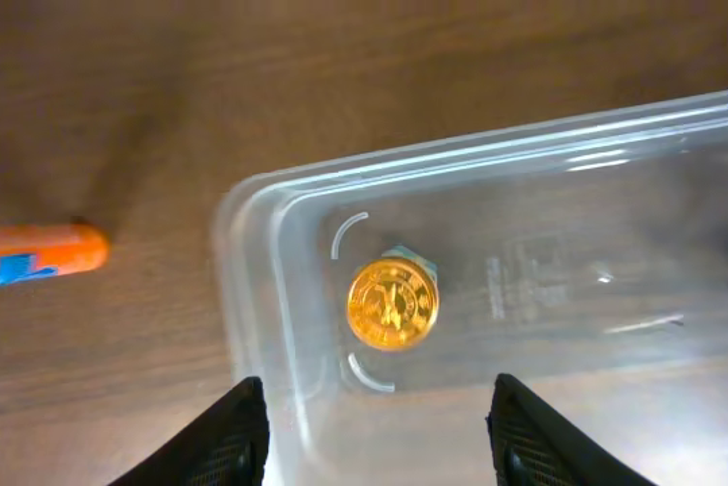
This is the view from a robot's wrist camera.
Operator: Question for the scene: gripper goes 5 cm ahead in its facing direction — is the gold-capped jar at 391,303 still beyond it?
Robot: yep
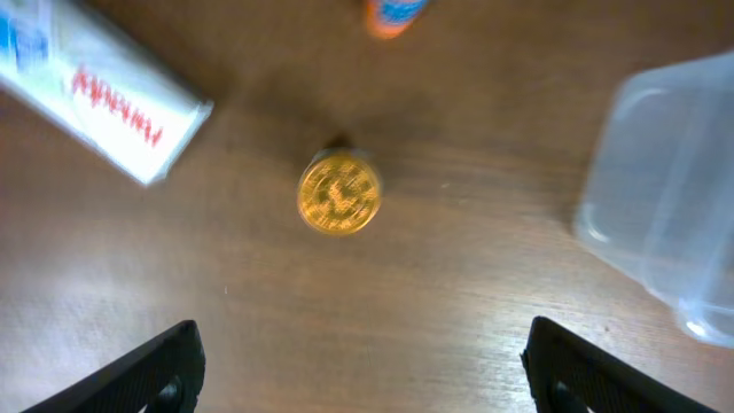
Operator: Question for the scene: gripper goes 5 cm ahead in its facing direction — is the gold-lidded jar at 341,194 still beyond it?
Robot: yep
